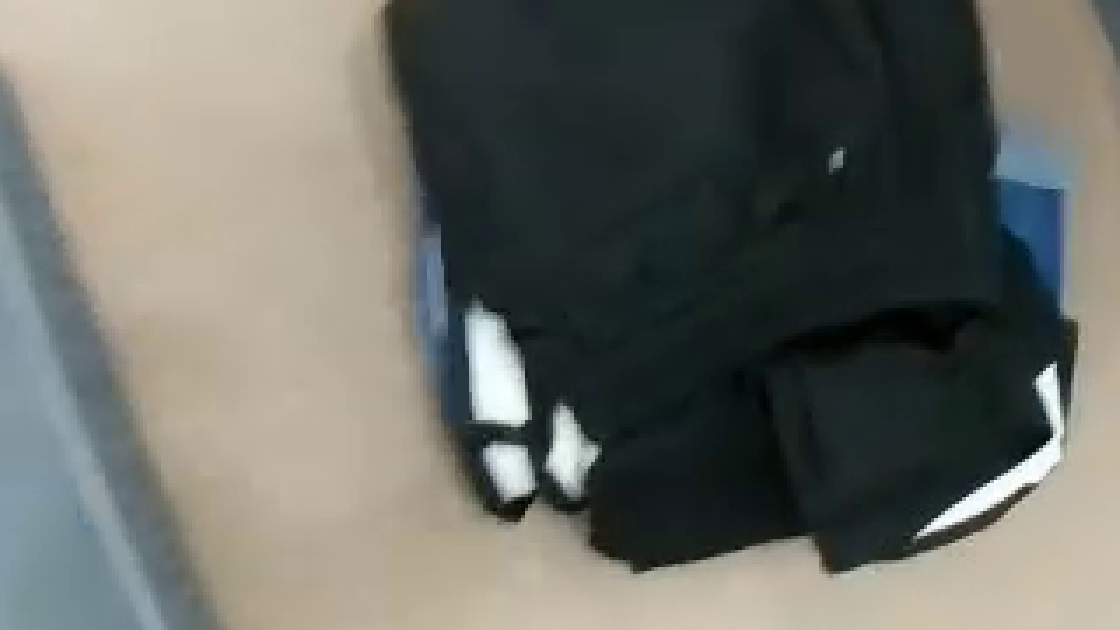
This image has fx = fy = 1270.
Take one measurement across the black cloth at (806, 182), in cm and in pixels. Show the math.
Physical span ≈ 18.4 cm
Edges: (468, 280), (993, 128)
Span in the image = √((993 - 468)² + (280 - 128)²) = 547 px
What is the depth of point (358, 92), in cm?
46.8
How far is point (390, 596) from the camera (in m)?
0.463
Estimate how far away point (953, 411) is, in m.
0.417
